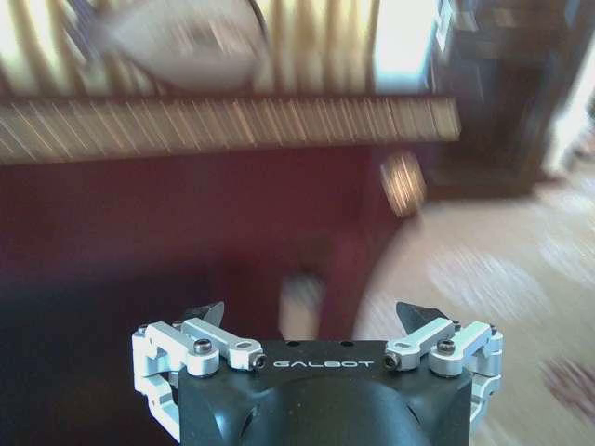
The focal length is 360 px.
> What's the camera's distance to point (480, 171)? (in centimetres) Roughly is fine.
189 cm.
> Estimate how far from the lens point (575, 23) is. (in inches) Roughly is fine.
59 in, roughly.
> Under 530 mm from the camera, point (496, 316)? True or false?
False.
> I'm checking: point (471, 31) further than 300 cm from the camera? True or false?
False.
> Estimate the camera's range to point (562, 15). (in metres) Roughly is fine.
It's roughly 1.47 m from the lens.
